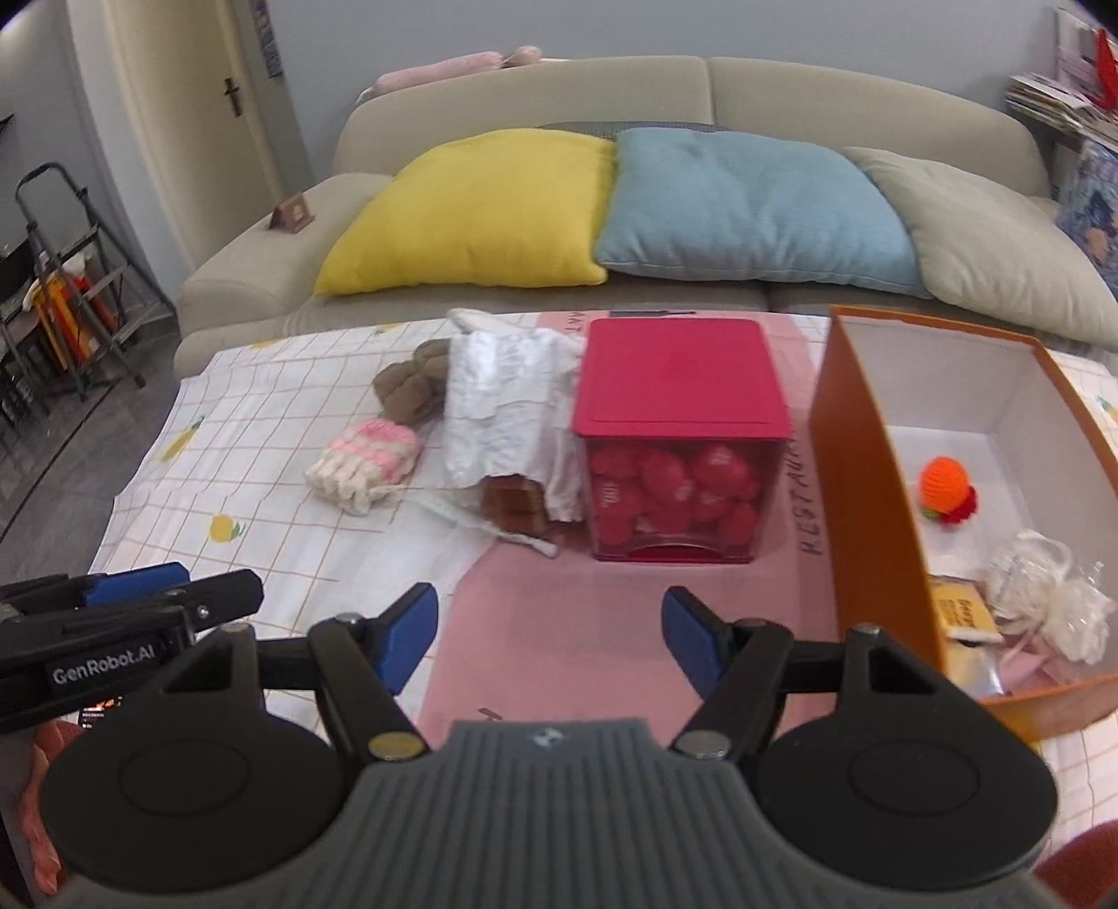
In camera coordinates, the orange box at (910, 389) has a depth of thirty-six centimetres.
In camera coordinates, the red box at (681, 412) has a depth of twenty-seven centimetres.
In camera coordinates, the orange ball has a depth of thirty centimetres.
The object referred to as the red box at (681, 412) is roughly sixteen centimetres long.
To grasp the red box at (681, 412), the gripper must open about eleven centimetres.
